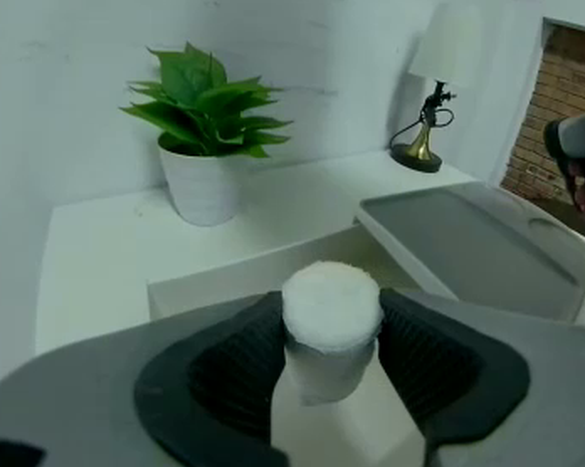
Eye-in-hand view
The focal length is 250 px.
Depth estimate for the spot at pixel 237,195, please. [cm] 30.8 centimeters
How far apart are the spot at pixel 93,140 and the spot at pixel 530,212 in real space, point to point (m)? 0.572 meters
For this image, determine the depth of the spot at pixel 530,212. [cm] 25.3 centimeters
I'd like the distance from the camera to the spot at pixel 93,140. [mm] 268 millimeters
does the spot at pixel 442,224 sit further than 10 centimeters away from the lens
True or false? true
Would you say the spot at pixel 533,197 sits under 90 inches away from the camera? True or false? true
